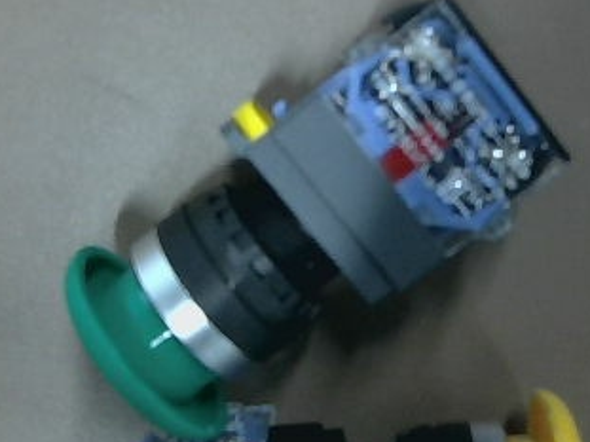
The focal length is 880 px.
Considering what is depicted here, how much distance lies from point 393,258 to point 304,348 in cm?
4.2

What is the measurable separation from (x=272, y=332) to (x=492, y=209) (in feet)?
0.14

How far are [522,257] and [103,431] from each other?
90mm

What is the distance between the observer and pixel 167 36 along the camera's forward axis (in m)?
0.16

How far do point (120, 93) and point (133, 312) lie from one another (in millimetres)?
43

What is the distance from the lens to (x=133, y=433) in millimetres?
180

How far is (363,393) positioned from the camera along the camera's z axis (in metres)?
0.18

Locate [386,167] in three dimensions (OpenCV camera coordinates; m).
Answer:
(0.014, -0.008, 0.136)

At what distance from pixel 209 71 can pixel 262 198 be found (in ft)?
0.10

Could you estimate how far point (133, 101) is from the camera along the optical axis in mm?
166

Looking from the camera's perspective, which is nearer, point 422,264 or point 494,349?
point 422,264

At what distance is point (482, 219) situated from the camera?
13.8 centimetres

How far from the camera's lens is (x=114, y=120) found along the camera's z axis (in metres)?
0.17

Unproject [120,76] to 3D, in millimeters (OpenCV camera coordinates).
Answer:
(-32, -27, 165)

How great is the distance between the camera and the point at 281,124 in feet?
0.45

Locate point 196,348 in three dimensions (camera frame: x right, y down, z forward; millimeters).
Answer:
(-16, 21, 145)

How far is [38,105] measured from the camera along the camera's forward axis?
0.17m

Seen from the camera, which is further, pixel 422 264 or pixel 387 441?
pixel 387 441

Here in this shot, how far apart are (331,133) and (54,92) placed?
0.06 metres

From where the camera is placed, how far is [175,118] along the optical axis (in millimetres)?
167

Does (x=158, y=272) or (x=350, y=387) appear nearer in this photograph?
(x=158, y=272)
